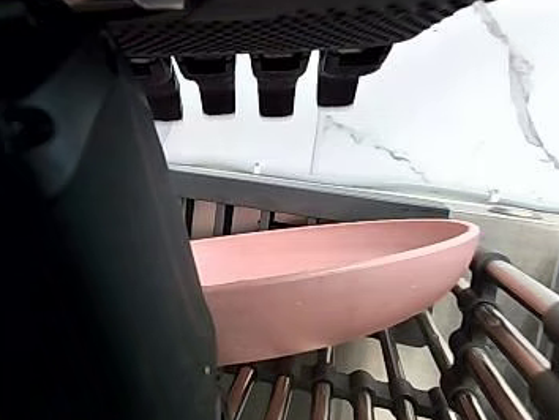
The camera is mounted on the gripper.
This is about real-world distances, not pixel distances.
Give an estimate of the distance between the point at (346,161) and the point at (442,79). Roughly 10.9 centimeters.
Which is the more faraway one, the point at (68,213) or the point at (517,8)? The point at (517,8).
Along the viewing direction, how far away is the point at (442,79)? Roughly 42.8 centimeters.
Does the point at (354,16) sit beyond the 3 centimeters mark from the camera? Yep.
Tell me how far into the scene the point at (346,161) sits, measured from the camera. Roughly 44.4 centimeters.
